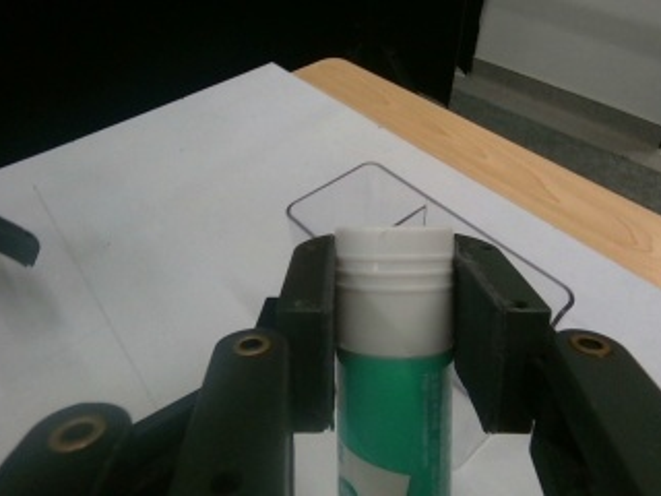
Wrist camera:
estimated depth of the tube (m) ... 0.086
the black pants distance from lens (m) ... no black pants in view
